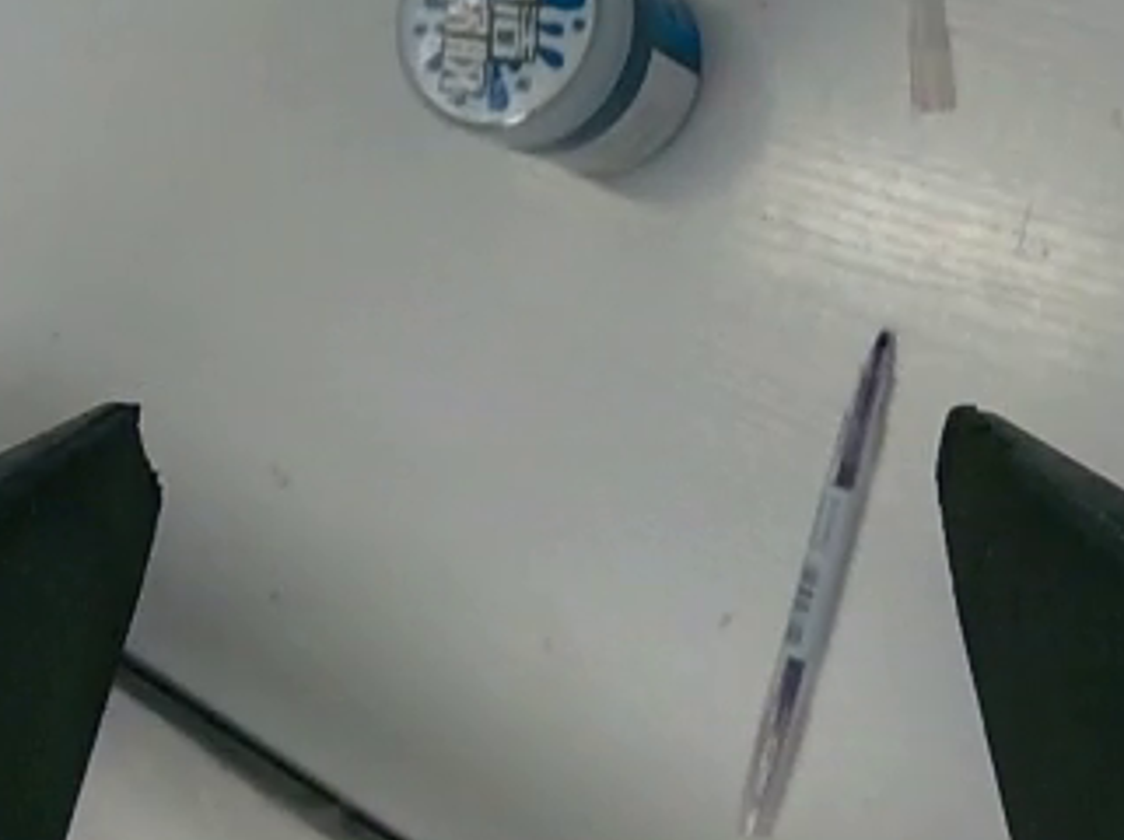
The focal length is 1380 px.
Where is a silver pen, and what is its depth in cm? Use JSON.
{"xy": [831, 540], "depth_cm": 37.8}
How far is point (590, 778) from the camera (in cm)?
40.7
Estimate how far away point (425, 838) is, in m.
0.429
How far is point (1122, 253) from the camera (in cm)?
35.6
